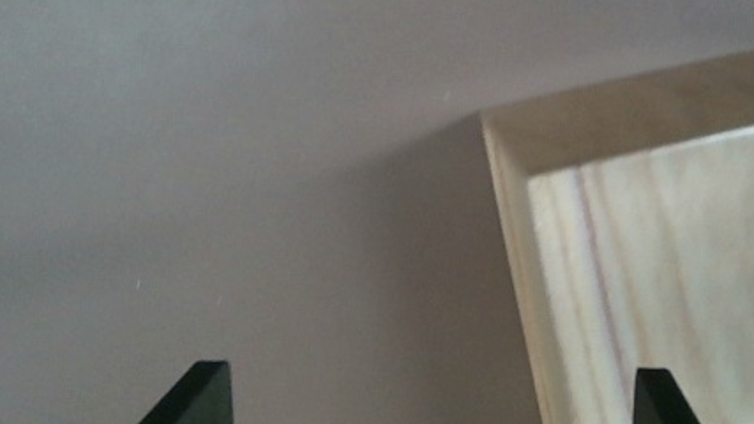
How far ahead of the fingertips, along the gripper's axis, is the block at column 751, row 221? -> 218 mm forward.
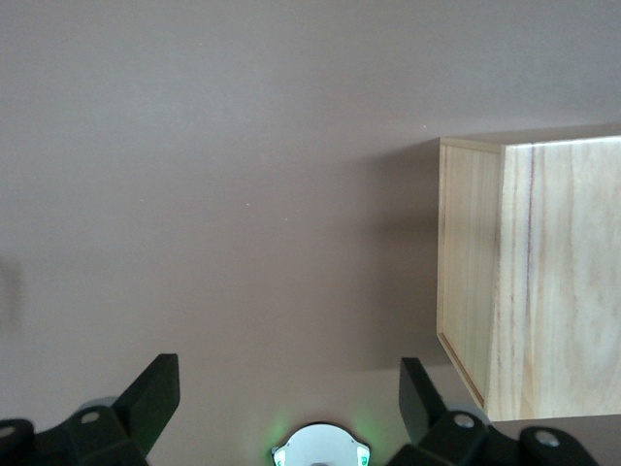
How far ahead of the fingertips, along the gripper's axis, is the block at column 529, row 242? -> 243 mm forward.
